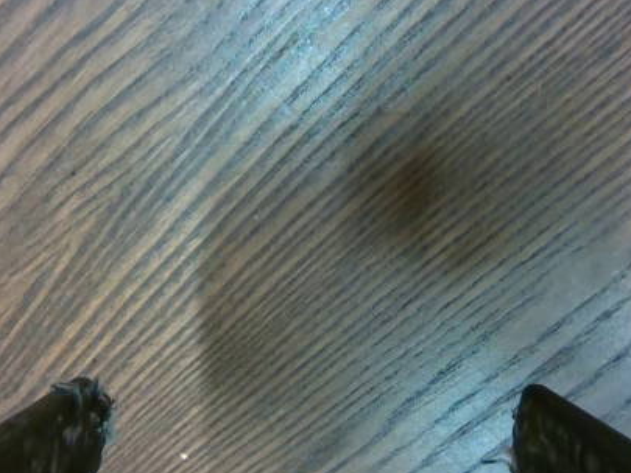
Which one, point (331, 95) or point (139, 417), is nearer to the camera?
point (331, 95)

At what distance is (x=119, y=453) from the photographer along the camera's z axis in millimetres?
161

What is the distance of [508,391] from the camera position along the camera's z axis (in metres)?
0.138

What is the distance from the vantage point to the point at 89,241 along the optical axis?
144 mm

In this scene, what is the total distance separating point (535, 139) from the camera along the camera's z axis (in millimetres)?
121

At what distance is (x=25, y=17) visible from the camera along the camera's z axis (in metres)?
0.131

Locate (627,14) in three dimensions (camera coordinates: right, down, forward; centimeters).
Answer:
(7.1, -5.0, 11.2)

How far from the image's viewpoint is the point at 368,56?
12.2cm

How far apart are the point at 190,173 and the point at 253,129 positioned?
0.069 ft

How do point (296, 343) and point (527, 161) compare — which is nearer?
point (527, 161)

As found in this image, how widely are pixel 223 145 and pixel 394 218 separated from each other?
0.159 feet

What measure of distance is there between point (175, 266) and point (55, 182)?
0.041 m

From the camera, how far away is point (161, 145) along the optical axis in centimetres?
13.4

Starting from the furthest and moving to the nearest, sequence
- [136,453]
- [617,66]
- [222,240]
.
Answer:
[136,453] > [222,240] > [617,66]

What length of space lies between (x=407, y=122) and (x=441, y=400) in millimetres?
77

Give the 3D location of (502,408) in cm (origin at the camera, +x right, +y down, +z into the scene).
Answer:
(5.1, 4.7, 13.9)

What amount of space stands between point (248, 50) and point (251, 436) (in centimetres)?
11.0

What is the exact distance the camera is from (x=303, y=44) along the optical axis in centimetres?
12.3

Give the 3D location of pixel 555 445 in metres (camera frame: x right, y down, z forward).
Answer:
(0.038, 0.033, 0.080)

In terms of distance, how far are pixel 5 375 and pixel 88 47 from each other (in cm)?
10.5

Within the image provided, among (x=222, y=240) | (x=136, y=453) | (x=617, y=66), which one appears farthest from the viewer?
(x=136, y=453)

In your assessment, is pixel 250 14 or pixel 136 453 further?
pixel 136 453

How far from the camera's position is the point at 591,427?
0.247 ft
